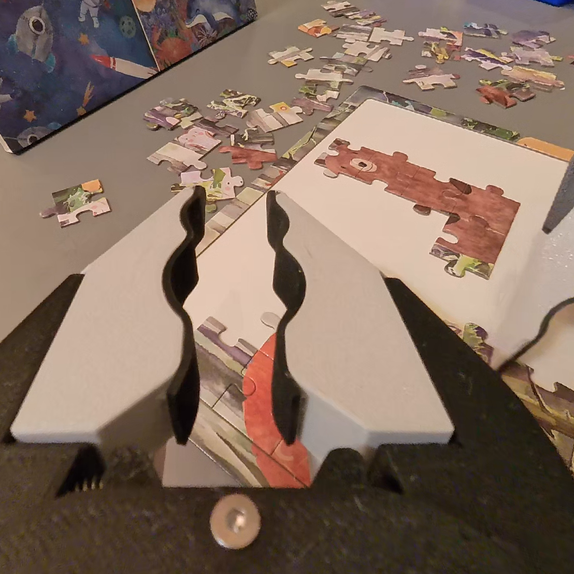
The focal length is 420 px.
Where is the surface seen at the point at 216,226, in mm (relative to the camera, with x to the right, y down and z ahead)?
(-44, -38, 247)

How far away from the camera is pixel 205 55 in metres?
0.371

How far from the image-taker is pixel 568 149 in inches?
12.07

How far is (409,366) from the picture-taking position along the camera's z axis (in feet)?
0.261

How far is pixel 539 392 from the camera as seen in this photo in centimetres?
20.3

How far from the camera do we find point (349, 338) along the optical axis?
83 millimetres

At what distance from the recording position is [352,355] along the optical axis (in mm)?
80

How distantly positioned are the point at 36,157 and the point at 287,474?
0.267m

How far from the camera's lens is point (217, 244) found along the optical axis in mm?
240

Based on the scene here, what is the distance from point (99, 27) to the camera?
0.958 feet

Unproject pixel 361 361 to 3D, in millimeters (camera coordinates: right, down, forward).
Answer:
(13, 13, 79)

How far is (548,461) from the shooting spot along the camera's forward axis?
69 mm

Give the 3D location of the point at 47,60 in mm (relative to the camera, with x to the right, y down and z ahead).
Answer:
(-175, -165, 269)
